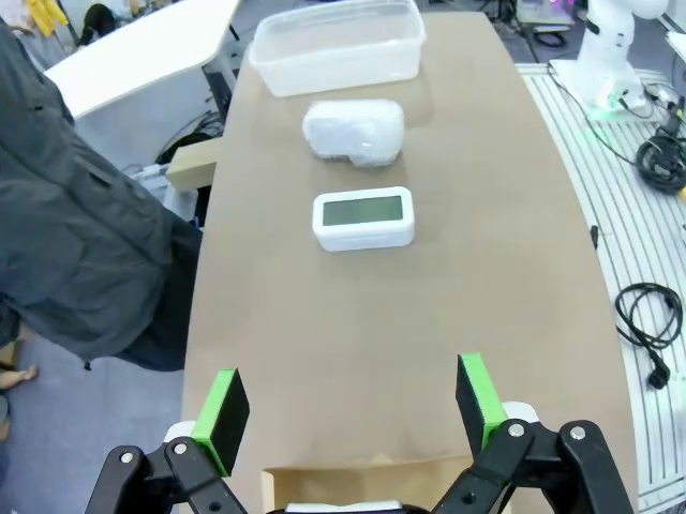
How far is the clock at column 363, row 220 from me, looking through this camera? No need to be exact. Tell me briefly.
I'd say 515 mm.
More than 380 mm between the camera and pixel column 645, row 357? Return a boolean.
true
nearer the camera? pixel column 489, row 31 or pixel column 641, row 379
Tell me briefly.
The closer one is pixel column 641, row 379.
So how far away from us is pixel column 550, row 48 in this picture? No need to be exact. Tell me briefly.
Approximately 1955 mm.
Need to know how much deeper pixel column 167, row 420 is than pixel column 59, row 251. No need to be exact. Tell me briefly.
901 mm, approximately.
